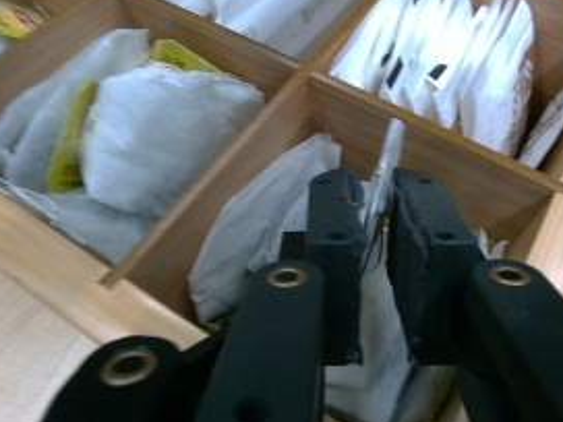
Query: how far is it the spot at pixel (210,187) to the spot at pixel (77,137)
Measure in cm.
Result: roughly 4.5cm
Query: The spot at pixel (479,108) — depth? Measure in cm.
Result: roughly 11.7cm
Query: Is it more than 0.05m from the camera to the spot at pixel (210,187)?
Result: yes
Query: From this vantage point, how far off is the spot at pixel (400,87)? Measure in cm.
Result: roughly 11.5cm
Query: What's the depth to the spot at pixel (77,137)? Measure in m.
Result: roughly 0.128m
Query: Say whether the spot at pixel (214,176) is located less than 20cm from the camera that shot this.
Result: yes
